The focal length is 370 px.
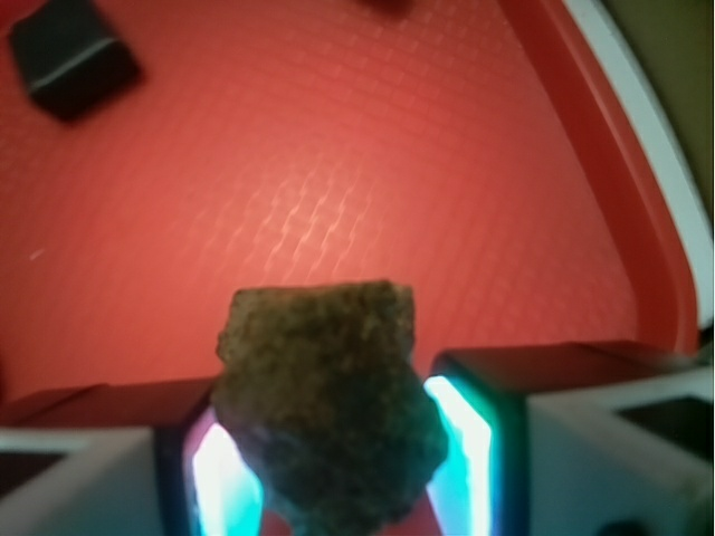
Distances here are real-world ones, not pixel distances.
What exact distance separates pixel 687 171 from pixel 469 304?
0.437 ft

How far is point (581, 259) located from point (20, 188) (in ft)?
0.835

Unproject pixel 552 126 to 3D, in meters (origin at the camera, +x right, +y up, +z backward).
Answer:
(0.097, 0.067, -0.161)

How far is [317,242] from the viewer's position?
0.511 feet

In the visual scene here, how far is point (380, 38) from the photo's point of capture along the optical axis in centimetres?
16.3

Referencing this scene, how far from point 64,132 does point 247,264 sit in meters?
0.107

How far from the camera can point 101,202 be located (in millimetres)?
156

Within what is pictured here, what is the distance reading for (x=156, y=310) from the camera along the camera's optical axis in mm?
153

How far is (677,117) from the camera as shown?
0.161 m

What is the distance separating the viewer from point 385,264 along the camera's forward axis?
0.155 meters

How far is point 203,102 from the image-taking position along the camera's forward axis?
0.160 m

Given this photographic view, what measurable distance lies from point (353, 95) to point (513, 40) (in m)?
0.081

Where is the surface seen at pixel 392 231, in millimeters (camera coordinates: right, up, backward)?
(22, 18, -156)

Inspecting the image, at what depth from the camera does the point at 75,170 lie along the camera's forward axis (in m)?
0.157

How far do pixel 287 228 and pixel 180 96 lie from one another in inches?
3.06

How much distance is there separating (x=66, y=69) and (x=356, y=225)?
13.2 cm

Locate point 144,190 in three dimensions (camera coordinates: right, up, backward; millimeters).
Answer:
(-85, 36, -157)

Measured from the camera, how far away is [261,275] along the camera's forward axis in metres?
0.154
